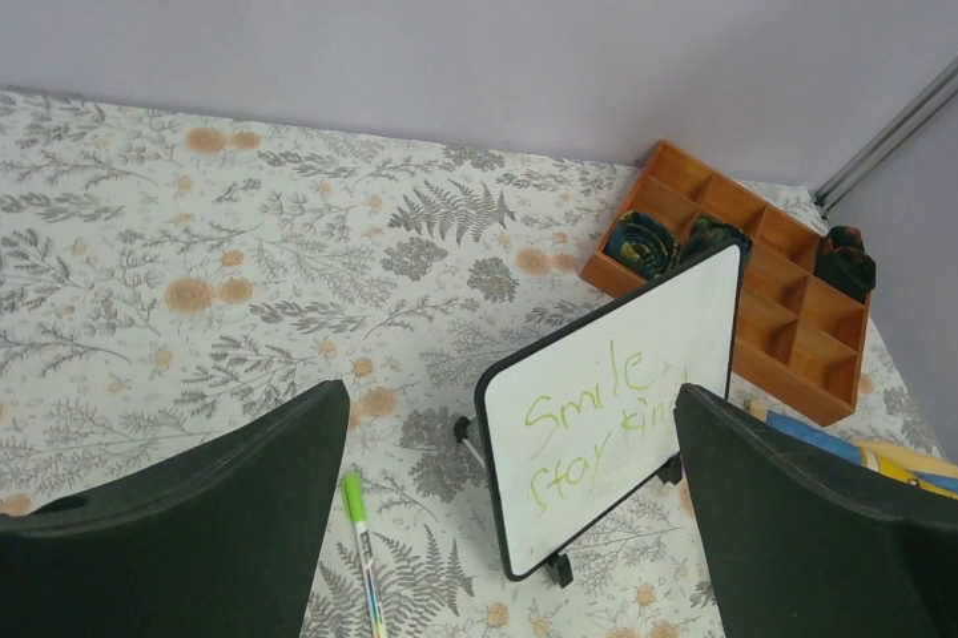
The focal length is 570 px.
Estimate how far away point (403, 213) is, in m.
0.654
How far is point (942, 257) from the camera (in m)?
0.779
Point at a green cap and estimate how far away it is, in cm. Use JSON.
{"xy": [353, 497], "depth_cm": 47.7}
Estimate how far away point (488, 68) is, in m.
0.650
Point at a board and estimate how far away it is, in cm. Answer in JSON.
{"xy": [576, 398], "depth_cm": 42.7}
